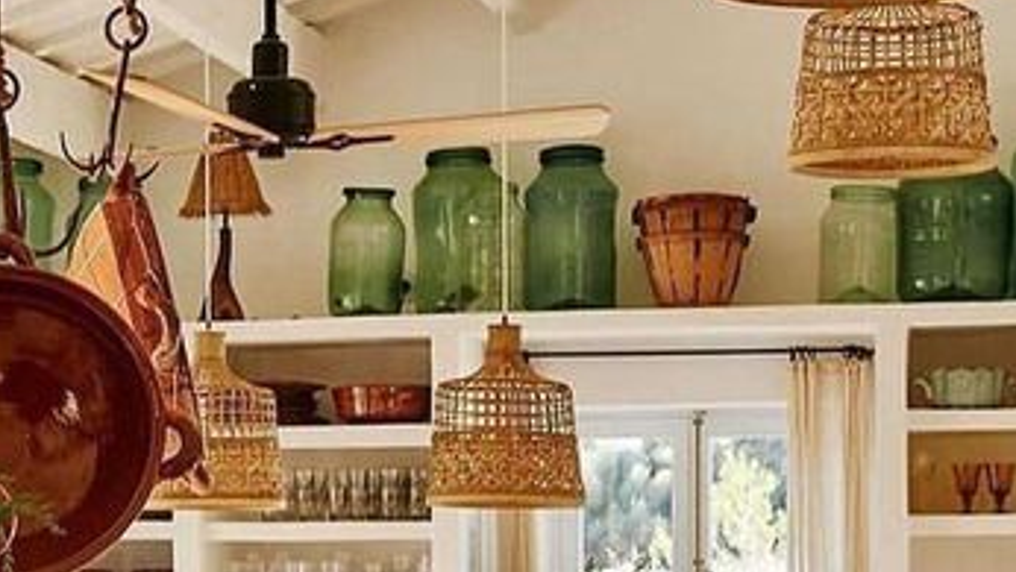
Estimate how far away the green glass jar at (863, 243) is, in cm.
943.0
